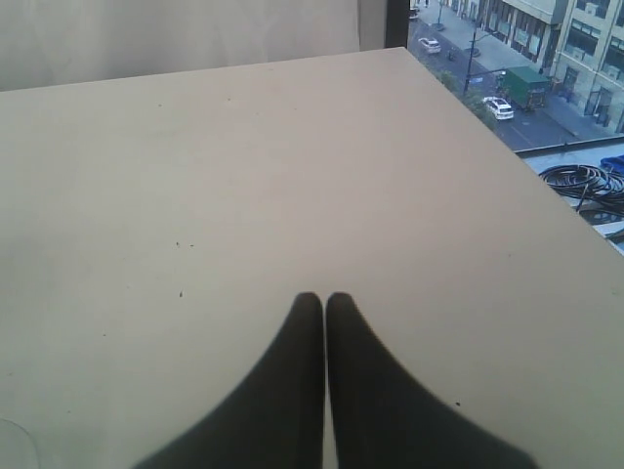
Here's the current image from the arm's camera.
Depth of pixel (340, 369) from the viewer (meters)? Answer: 0.088 meters from the camera.
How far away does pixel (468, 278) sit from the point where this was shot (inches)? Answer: It's about 14.7 inches away.
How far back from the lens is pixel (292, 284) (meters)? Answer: Roughly 0.370 meters.
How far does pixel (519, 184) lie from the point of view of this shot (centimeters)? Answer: Looks like 47.2 centimeters.
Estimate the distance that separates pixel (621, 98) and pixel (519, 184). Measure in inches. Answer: It's about 69.4 inches.
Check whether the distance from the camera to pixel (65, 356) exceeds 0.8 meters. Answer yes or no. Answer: No
